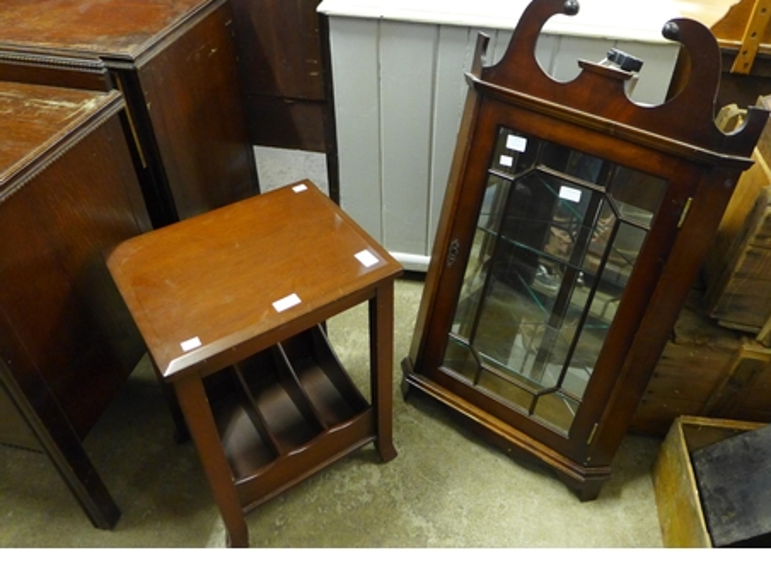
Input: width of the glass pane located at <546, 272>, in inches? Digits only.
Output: 12.2
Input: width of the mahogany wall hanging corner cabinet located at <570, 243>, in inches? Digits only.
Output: 19.5
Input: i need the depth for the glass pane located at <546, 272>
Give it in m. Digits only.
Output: 1.528
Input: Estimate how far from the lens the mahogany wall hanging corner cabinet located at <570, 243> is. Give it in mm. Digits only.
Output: 1459
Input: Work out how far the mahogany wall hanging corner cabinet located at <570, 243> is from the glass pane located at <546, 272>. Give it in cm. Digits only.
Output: 9.6
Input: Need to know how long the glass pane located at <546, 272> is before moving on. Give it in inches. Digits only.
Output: 20.2
